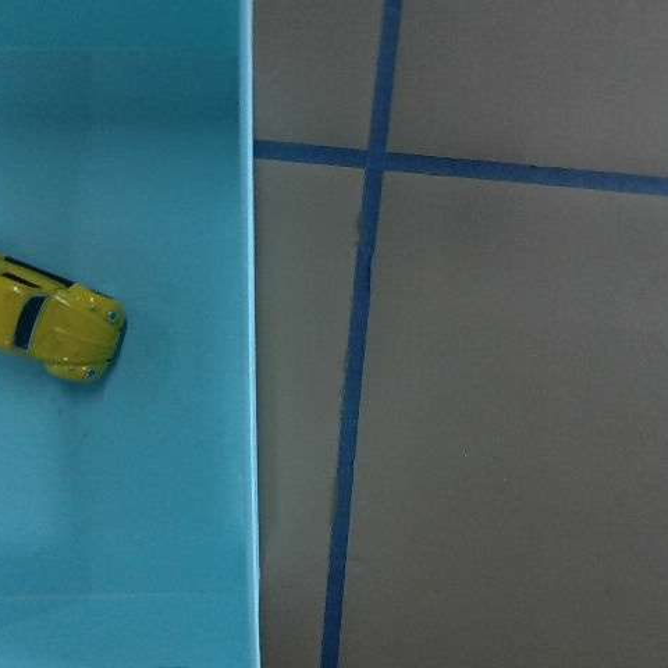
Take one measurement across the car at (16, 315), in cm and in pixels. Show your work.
Physical size ≈ 4.6 cm
Endpoints: (3, 350), (36, 267)
Size in pixels = sqrt((36 - 3)^2 + (350 - 267)^2) = 89 px
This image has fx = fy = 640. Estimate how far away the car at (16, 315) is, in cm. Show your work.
Distance = focal length * physical size / size in pixels = 640 * 4.6 / 89 = 33.1 cm
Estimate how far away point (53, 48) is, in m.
0.343
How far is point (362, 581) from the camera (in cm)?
37.4
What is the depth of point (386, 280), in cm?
36.0
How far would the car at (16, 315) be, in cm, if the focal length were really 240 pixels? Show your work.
Distance = focal length * physical size / size in pixels = 240 * 4.6 / 89 = 12.4 cm
